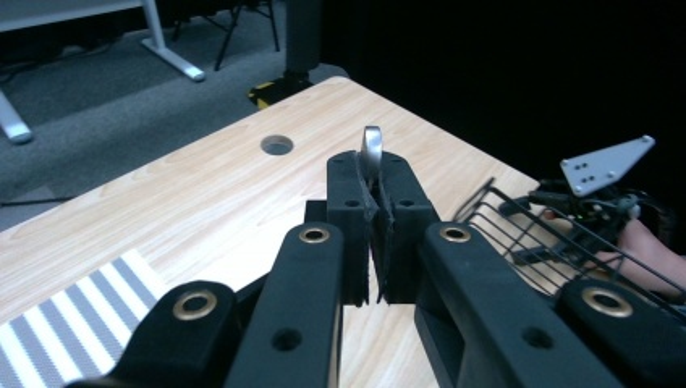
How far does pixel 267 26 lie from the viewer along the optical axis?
7.783ft

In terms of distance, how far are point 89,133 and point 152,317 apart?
178.0 cm

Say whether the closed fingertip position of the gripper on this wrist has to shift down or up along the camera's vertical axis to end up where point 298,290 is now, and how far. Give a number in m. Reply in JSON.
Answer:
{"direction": "down", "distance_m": 0.021}

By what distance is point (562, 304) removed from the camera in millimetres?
60

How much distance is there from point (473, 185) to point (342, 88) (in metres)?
0.31

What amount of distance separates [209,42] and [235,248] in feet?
6.81

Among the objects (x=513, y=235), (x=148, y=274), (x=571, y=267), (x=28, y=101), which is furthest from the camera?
(x=28, y=101)

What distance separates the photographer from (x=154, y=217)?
42.1 centimetres

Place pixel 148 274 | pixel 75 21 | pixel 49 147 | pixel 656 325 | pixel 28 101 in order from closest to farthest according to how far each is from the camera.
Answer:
pixel 656 325 < pixel 148 274 < pixel 49 147 < pixel 28 101 < pixel 75 21

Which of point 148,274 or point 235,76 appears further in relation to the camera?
point 235,76

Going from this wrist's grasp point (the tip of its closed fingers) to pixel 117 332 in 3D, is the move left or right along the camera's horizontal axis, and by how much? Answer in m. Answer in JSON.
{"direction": "left", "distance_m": 0.216}

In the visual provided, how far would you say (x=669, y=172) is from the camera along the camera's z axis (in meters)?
0.79

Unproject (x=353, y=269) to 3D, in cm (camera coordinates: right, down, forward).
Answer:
(0.3, 1.9, 8.8)

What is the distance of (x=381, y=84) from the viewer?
55.49 inches

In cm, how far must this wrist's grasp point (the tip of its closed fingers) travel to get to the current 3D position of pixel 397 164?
1.5

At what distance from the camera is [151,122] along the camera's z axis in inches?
61.53

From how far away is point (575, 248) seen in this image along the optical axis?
39.0cm

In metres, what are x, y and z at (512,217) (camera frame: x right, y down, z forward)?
(0.242, 0.033, 0.503)

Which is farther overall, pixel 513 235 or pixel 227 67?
pixel 227 67

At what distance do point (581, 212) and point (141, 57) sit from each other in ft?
7.22

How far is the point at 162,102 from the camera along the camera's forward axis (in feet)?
5.47

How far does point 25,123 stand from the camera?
1469mm

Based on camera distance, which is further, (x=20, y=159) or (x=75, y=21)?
(x=75, y=21)

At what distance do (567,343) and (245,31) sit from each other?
2573mm

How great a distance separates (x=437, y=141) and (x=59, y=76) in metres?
1.98

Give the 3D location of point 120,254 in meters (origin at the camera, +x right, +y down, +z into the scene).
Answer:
(-0.243, 0.066, 0.381)

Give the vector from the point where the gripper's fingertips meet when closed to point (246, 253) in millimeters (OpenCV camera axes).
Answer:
(-116, 72, 296)
